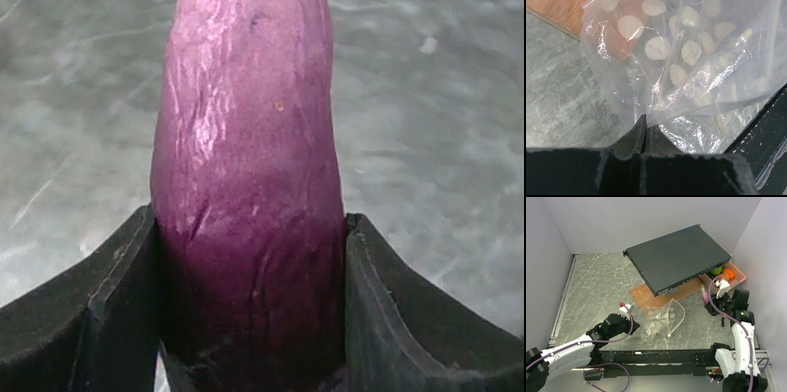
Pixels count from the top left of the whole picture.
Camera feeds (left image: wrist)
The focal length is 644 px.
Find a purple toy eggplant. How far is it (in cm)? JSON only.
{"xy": [250, 132], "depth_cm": 11.8}
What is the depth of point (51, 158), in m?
0.310
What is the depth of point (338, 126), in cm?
30.0
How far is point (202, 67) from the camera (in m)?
0.119
